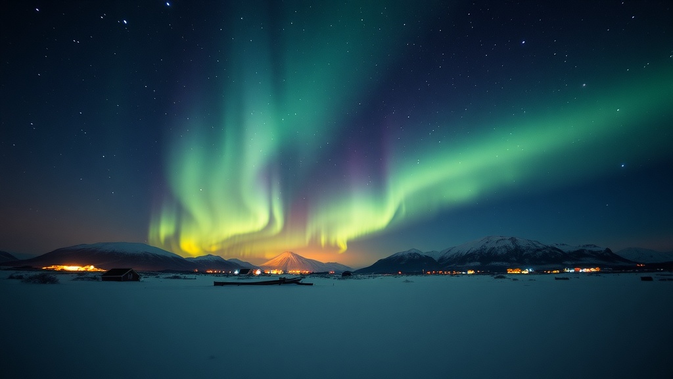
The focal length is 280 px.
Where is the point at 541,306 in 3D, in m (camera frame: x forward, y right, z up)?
(16.70, 12.31, -7.06)

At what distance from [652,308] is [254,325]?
21914mm

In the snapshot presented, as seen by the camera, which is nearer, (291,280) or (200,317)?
(200,317)

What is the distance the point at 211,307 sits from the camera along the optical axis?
16.1 m

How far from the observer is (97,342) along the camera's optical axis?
28.9 feet

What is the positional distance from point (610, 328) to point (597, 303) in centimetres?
972

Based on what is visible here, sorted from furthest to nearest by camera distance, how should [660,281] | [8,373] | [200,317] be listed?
[660,281] > [200,317] > [8,373]

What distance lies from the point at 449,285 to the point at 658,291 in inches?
787

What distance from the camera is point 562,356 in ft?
25.6

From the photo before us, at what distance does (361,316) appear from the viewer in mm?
13844

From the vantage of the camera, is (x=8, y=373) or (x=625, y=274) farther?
(x=625, y=274)

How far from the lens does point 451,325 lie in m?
11.8

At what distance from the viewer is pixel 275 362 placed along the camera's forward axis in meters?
7.21

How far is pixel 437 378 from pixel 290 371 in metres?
3.45

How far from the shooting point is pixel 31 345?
8.28 meters

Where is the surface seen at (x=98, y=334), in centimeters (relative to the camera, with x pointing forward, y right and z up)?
(974, -836, -508)

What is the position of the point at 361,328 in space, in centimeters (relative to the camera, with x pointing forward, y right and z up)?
(1123, 100, -560)

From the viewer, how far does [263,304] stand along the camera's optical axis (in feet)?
58.7

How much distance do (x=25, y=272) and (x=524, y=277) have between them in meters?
114

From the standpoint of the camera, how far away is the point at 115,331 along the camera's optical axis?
33.6ft

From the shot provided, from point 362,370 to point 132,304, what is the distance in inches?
644

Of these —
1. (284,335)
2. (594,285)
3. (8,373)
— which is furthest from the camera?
(594,285)

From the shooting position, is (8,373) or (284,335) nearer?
(8,373)
